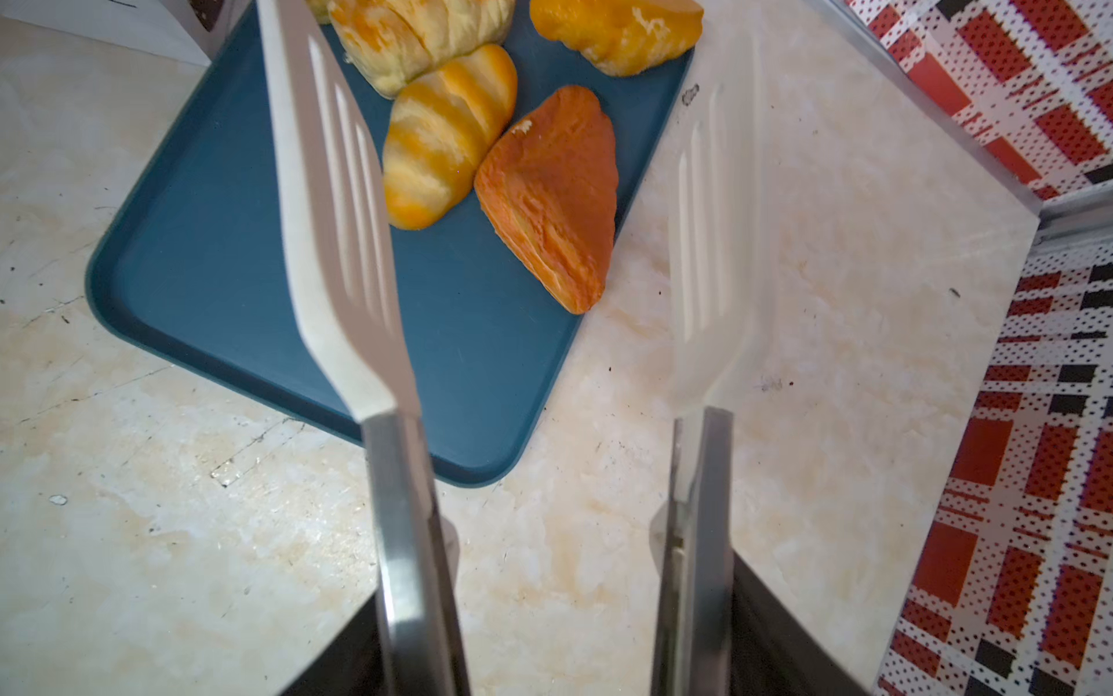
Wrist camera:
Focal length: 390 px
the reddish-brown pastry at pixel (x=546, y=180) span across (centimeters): 9
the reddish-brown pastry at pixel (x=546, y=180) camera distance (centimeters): 24
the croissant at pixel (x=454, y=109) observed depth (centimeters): 24
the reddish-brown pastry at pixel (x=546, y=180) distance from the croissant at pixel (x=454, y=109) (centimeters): 7
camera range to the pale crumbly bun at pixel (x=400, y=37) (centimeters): 23
